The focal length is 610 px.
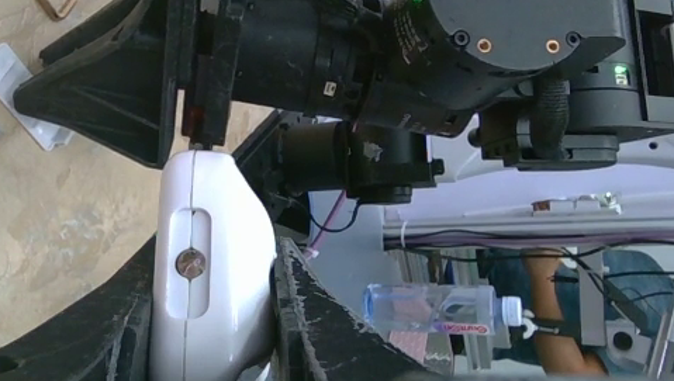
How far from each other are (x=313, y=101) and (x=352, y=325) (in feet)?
0.57

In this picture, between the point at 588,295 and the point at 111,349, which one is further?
the point at 588,295

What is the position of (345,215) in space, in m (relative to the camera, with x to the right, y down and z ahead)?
(0.007, 0.029, 0.742)

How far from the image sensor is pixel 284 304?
0.10m

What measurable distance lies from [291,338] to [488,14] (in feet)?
0.45

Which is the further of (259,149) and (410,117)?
(259,149)

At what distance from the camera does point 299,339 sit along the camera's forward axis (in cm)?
8.7

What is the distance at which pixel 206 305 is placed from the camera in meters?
0.10

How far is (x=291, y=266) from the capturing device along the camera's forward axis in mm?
120

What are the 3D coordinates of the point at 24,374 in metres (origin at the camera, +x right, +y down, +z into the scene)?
(-0.035, 0.021, 0.065)

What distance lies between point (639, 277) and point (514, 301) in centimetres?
20.4

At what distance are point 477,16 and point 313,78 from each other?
80 millimetres

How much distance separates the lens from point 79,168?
1.048ft

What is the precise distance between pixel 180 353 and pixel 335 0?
0.601 ft

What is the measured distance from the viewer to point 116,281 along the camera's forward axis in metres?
0.11

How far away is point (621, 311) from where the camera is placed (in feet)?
2.85

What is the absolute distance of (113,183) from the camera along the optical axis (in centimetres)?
34.7

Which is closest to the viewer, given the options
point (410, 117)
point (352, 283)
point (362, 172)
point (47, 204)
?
point (410, 117)

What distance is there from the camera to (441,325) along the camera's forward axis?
77.1cm

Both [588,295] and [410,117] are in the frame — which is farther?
[588,295]

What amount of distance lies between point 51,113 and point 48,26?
0.07 metres

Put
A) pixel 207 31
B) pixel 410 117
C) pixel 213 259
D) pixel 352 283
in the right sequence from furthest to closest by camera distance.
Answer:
1. pixel 352 283
2. pixel 410 117
3. pixel 207 31
4. pixel 213 259

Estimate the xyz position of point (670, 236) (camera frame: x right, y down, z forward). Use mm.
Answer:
(390, 53, 772)
